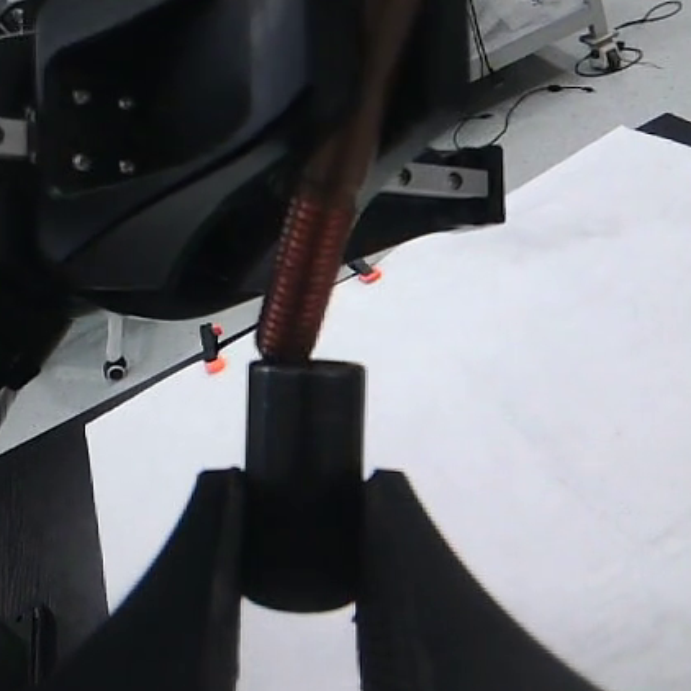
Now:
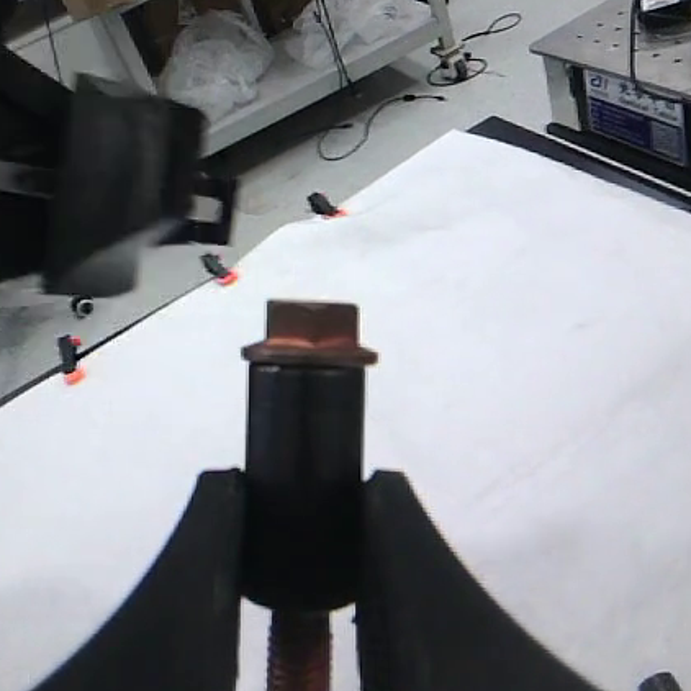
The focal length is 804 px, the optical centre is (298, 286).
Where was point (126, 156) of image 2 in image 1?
moved
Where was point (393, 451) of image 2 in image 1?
[555, 479]
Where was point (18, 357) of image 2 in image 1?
[154, 334]
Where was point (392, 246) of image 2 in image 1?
[552, 252]
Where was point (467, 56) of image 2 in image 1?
[620, 45]
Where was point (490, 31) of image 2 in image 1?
[646, 19]
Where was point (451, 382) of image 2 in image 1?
[620, 406]
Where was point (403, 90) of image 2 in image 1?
[548, 80]
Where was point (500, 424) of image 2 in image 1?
[678, 459]
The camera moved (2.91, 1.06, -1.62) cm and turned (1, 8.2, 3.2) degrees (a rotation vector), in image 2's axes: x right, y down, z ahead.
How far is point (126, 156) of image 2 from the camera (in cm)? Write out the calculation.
In image 1: it moved, so can't triangulate
Estimated depth ≈ 16.8 cm
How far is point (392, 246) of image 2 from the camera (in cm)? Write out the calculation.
In image 1: (552, 252)
Lens distortion: small
With the camera's turn undone = (552, 252) rotated by (-1, -8.2, -3.2) degrees = (428, 256)
Disparity in x = 428 - 392 = 36 px
Pixels from centre = 428 - 298 = 130 px
Depth = (focal length · move right - pixels from centre · move ahead) / disparity = (804 · 2.91 - 130 · (-1.62)) / 36 = (2339.64 - (-210.6)) / 36 = 2550.24 / 36 = 70.8 cm
